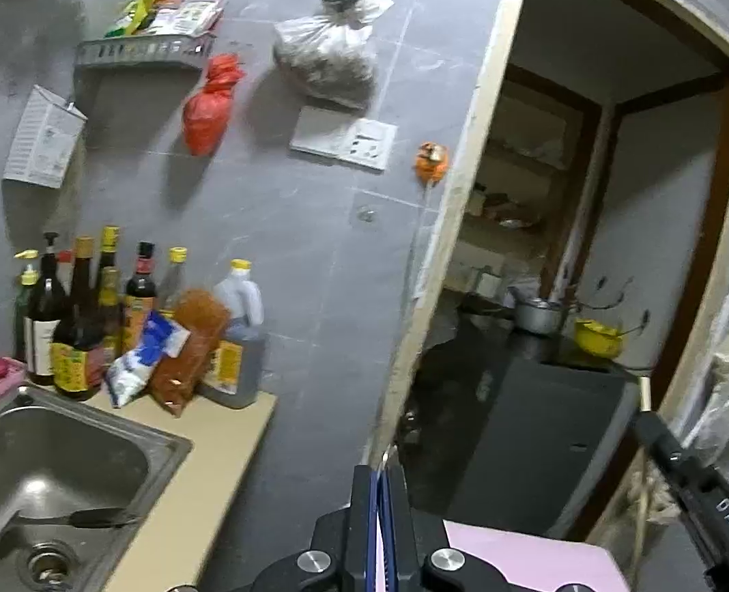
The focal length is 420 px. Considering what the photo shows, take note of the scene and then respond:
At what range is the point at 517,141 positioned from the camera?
1955 mm

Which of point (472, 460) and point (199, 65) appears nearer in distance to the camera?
point (199, 65)

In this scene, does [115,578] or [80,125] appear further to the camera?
[80,125]

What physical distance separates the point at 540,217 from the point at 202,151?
1794mm

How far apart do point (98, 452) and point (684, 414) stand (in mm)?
1247

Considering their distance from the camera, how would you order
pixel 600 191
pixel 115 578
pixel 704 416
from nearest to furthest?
pixel 115 578 → pixel 704 416 → pixel 600 191

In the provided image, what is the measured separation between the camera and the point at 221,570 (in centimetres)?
88.9

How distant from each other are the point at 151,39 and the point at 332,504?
101.0cm

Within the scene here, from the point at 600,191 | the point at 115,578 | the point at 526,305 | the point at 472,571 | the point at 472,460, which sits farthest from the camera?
the point at 600,191

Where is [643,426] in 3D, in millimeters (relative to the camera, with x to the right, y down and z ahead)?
(161, 68, 194)

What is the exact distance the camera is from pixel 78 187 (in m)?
0.70

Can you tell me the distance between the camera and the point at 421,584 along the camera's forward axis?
0.07 m

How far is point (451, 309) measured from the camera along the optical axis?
2055 millimetres

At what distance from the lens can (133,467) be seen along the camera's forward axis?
52.2cm

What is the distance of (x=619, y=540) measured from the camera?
2.861ft

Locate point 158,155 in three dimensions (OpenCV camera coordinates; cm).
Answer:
(-39.2, -28.6, 71.4)

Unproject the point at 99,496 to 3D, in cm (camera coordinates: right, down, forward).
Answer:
(-43.7, 30.2, 52.6)

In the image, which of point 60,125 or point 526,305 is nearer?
point 60,125

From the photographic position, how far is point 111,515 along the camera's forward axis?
37.3 cm

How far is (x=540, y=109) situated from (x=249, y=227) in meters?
1.83

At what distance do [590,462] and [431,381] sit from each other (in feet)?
2.53

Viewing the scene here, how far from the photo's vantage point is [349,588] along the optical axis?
6.3 cm

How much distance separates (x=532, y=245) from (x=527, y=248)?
1.13 inches
